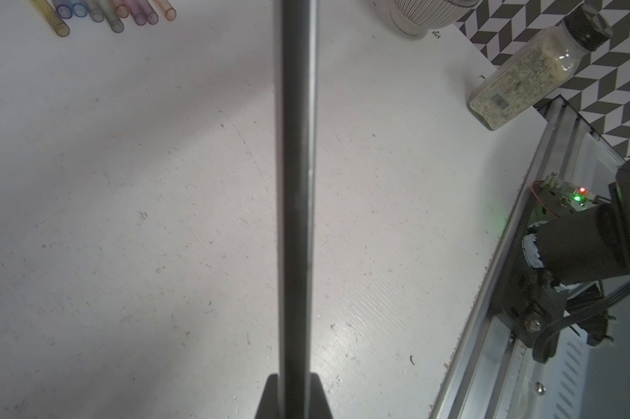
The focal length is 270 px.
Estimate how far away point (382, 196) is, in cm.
26.5
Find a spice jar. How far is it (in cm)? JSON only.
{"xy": [526, 74], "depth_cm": 30.7}
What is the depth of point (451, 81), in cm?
36.5
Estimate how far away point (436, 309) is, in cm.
24.4
